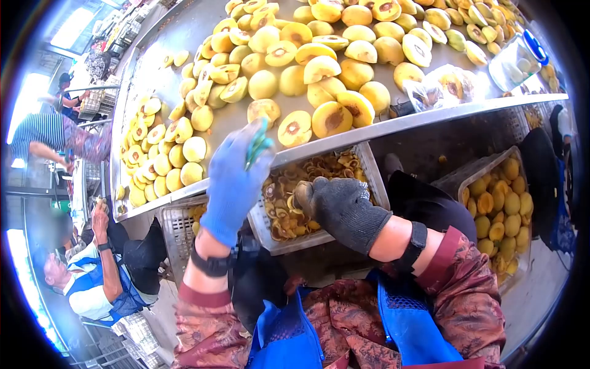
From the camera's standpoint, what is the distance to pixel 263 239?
1.667 ft

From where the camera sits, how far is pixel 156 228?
59.2 cm

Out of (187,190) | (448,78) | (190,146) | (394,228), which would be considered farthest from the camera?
(190,146)

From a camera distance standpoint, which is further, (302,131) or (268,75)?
(268,75)

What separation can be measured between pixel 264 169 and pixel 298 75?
8.46 inches

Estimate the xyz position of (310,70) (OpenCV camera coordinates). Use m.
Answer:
(0.027, -0.188, 0.282)

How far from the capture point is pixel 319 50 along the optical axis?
10.70 inches

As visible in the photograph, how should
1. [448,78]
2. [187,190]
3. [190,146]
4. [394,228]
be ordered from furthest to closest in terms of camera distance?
[190,146] → [187,190] → [448,78] → [394,228]

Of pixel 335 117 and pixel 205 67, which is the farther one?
pixel 205 67

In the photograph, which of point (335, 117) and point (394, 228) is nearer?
point (394, 228)

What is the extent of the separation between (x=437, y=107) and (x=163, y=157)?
63.4 centimetres

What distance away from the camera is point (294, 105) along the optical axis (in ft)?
1.171

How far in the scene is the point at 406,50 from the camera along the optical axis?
0.249 metres

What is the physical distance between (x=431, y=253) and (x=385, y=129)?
0.612ft

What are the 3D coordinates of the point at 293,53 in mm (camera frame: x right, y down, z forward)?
(-3, -257, 317)

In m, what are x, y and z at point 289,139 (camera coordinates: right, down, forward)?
(-0.009, -0.068, 0.304)

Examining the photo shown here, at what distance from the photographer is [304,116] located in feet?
0.991

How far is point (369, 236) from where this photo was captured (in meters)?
0.209

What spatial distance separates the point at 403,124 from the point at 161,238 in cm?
86.5

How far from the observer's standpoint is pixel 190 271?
21.2cm

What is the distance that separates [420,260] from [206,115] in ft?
1.588

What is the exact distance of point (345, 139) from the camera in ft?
0.889

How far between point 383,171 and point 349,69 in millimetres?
446
